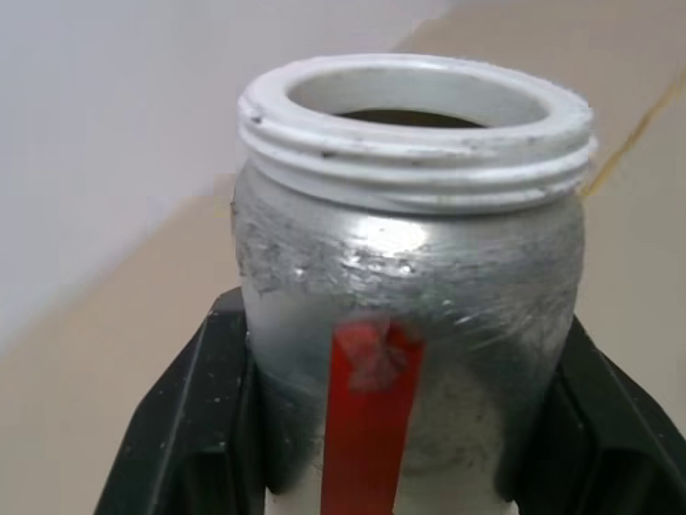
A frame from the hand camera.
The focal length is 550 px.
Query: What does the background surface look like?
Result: It's a plain beige surface with a yellowish line on it, next to a pale grey area.
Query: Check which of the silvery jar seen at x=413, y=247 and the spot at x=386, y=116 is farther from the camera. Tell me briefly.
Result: The spot at x=386, y=116 is further away.
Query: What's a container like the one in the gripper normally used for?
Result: Holding or storing things
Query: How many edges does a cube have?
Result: 12 edges
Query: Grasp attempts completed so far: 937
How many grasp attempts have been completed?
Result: 937 attempts
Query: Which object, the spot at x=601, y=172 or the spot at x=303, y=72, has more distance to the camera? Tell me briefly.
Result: That would be the spot at x=601, y=172.
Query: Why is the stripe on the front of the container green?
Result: It isn't green, the stripe is red.
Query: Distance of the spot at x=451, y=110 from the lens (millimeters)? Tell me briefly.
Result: I'd say 73 millimeters.
